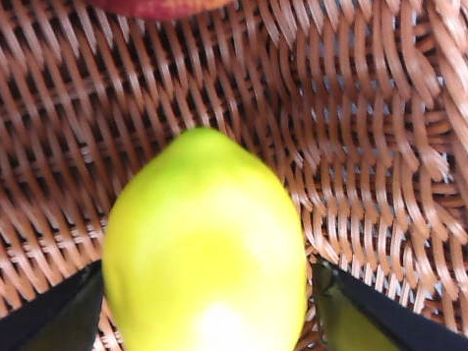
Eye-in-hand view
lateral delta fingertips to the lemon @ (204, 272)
0.1 centimeters left
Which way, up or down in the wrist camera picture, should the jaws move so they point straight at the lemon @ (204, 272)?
Up
